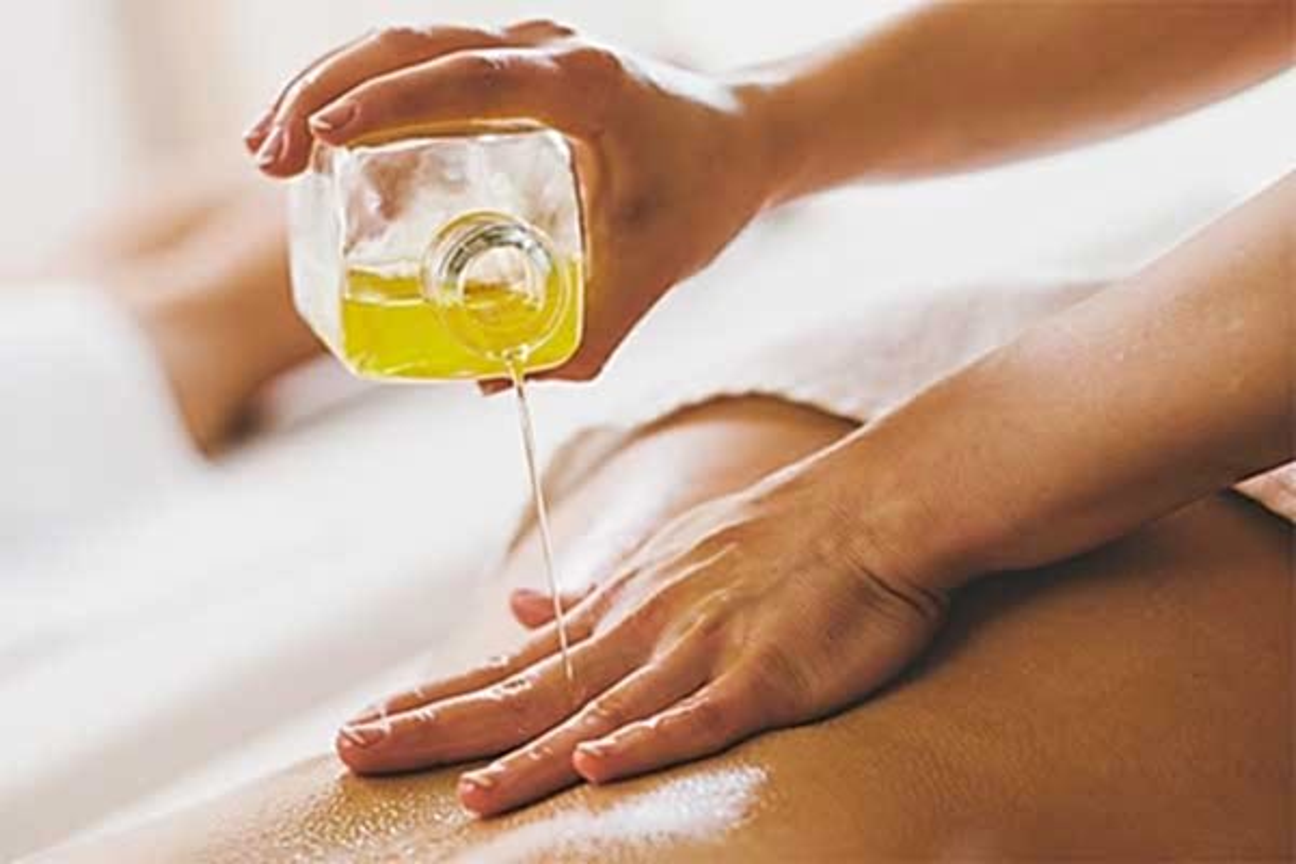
width (the clear glass bottle near (441, 255))	7.5cm
lens-to-clear glass bottle near (441, 255) distance	90.0cm
